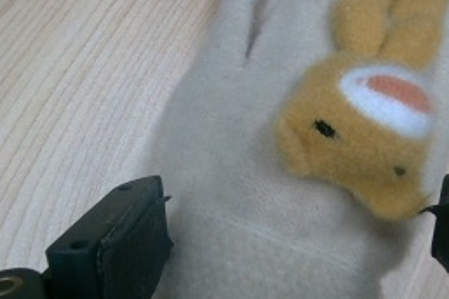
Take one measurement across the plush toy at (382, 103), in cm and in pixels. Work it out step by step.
Actual size ≈ 3.5 cm
Endpoints: (292, 95), (434, 109)
Size in the image = √((434 − 292)² + (109 − 95)²) = 143 px
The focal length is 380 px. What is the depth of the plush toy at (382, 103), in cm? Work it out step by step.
Depth = focal length × actual size ÷ size in the image = 380 × 3.5 ÷ 143 = 9.3 cm
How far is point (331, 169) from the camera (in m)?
0.097
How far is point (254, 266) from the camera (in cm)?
10.4
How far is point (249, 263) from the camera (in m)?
0.102
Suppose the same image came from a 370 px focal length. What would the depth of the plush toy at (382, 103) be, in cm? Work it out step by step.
Depth = focal length × actual size ÷ size in the image = 370 × 3.5 ÷ 143 = 9.1 cm
